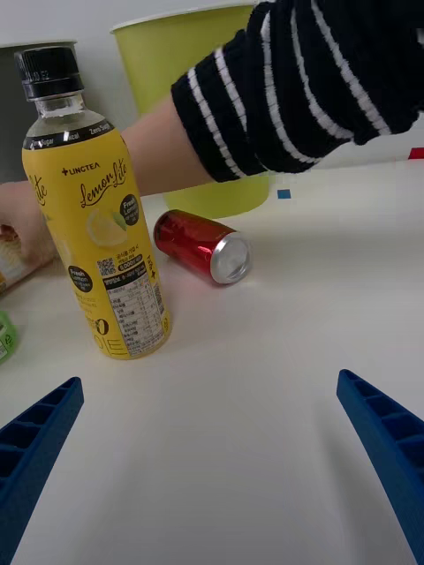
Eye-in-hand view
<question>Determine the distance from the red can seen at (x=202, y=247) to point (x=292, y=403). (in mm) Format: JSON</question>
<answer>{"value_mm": 163}</answer>
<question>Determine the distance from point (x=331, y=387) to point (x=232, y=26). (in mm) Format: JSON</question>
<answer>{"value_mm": 353}</answer>
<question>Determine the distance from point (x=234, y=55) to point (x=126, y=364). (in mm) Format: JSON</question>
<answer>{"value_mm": 246}</answer>
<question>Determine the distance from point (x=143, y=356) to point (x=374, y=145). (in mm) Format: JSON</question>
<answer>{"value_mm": 530}</answer>
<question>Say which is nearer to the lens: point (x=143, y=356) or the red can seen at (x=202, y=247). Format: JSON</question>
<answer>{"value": "point (x=143, y=356)"}</answer>
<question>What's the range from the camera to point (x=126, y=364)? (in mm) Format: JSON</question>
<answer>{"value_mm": 272}</answer>
